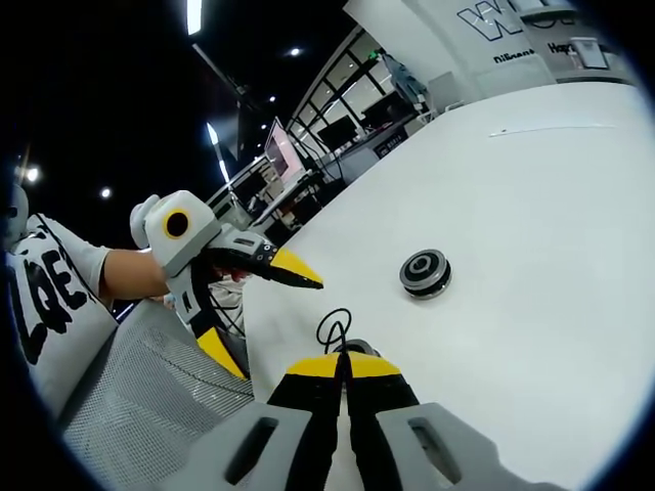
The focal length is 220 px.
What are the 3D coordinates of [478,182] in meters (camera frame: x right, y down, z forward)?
(0.184, -0.090, 0.230)

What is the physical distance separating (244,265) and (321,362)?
138 millimetres

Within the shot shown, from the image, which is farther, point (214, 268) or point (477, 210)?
point (214, 268)

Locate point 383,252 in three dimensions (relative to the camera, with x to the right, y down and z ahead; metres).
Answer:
(0.056, 0.000, 0.258)

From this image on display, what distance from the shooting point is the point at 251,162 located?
460.7cm

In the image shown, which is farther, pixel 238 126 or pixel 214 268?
pixel 238 126

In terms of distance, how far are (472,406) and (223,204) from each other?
540.9 centimetres

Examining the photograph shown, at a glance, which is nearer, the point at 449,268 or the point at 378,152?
the point at 449,268

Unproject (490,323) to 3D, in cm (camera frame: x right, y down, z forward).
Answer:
(9.7, 4.5, 10.7)

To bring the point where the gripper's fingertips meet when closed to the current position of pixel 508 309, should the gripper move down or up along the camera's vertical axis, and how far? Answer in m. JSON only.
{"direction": "up", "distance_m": 0.025}

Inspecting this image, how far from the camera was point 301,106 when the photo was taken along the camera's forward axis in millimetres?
4194

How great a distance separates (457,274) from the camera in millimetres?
156

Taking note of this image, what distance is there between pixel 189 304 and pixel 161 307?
0.190 m

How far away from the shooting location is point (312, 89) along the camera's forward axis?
12.016 ft

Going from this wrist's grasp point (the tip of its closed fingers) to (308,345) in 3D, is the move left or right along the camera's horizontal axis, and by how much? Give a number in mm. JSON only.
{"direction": "left", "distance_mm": 33}

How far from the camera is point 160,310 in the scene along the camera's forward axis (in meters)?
0.252

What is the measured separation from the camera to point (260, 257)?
7.14 inches

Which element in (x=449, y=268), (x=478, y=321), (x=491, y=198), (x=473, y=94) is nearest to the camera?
(x=478, y=321)

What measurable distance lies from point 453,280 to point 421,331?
0.163 ft

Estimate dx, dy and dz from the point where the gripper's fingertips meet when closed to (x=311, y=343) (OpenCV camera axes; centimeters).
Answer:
(-3.0, 3.2, 8.3)

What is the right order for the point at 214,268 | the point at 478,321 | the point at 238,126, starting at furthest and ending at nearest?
the point at 238,126
the point at 214,268
the point at 478,321

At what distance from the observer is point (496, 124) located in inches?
12.99

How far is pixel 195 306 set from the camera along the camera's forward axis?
15.4 cm

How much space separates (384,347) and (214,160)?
16.809 ft

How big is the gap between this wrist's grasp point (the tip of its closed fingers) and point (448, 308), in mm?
81

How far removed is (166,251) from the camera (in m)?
0.155

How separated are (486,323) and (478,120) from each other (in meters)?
0.610
